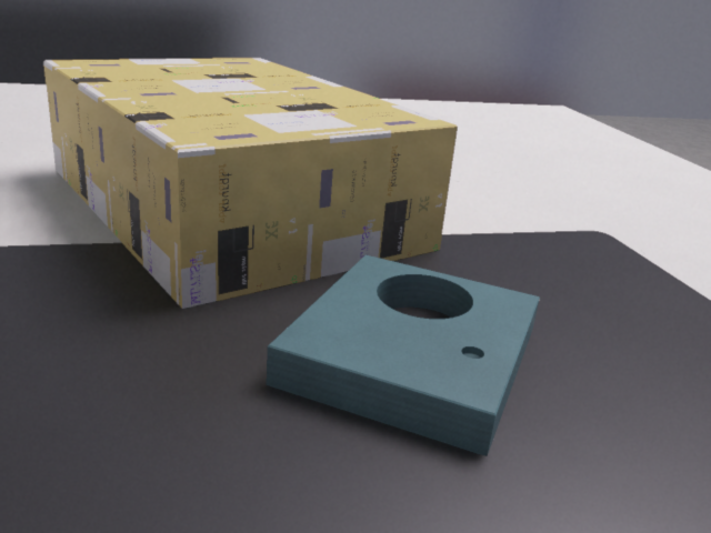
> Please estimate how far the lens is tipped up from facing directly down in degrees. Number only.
65
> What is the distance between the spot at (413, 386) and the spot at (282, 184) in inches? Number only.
4
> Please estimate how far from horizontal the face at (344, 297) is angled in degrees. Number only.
0
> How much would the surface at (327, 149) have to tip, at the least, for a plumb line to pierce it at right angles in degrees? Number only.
90
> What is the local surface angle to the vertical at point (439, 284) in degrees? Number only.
1
